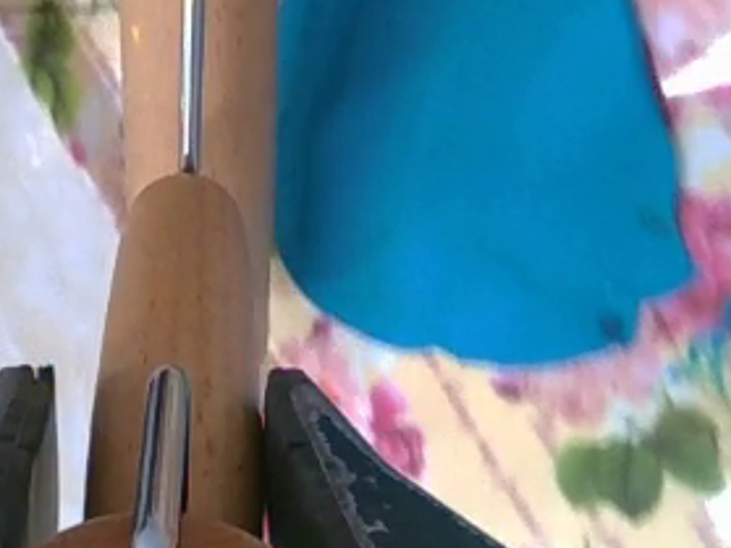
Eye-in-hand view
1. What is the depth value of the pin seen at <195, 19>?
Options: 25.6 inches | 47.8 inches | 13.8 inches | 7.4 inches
7.4 inches
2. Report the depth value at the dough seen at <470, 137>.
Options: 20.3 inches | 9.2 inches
9.2 inches
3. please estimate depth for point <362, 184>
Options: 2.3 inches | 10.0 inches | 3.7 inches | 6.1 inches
10.0 inches
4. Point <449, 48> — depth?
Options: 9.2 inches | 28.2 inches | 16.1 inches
9.2 inches
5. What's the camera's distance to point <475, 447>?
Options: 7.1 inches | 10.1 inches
10.1 inches
